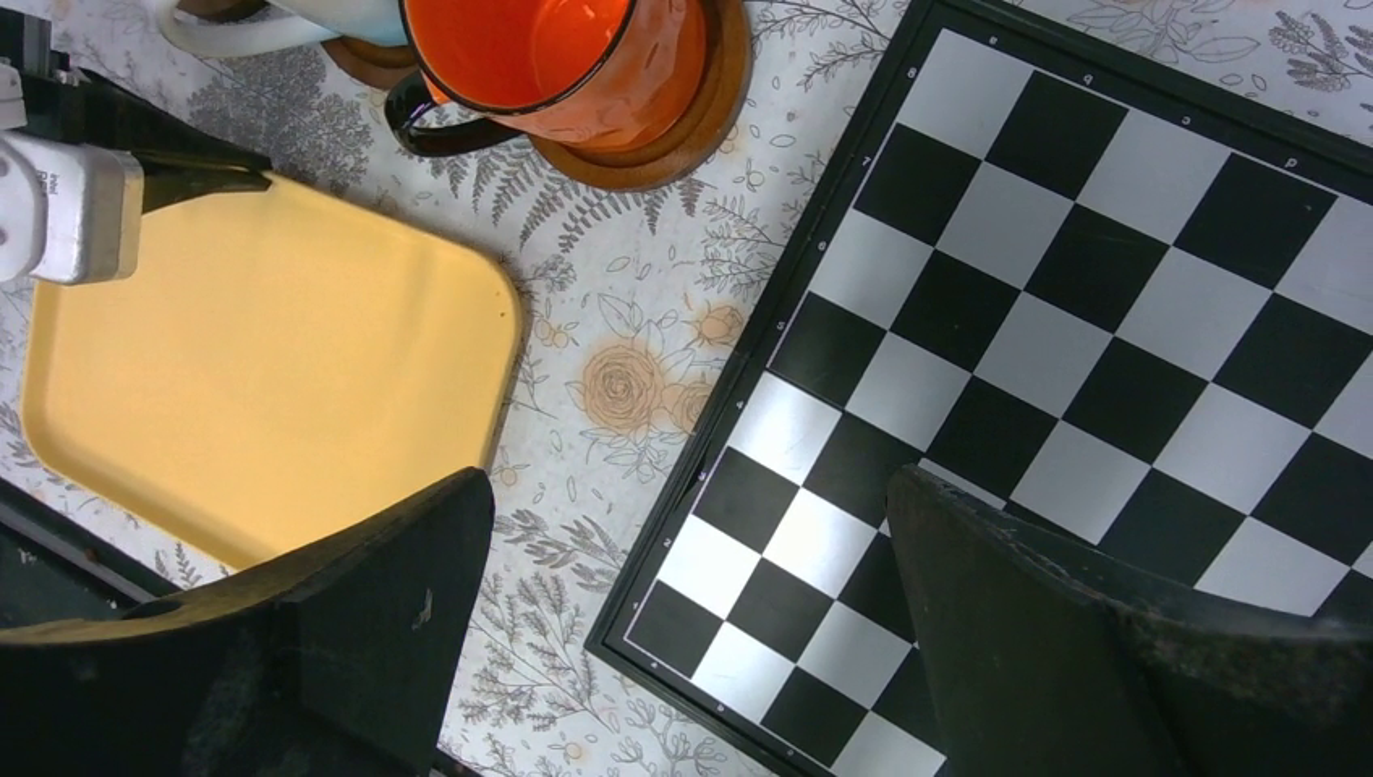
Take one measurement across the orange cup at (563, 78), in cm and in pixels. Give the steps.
True span ~ 10.9 cm
Endpoints: (407, 78), (700, 78)
Span in pixels = 700 - 407 = 293 px
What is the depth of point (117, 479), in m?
0.43
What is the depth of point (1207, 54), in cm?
25.1
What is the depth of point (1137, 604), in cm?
7.3
